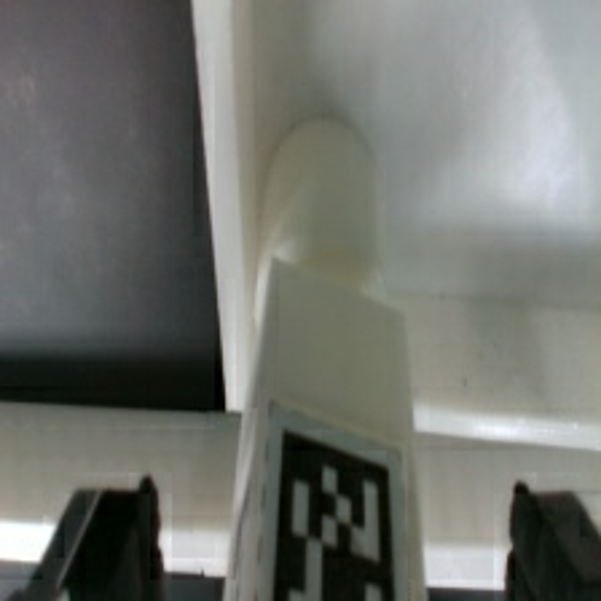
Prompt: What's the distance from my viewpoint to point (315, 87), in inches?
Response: 4.4 in

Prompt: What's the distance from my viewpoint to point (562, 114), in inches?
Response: 4.4 in

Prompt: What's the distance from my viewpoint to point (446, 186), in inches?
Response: 4.9 in

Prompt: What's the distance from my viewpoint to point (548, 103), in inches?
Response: 4.4 in

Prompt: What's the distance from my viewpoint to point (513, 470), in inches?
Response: 6.7 in

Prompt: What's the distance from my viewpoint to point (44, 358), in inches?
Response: 6.7 in

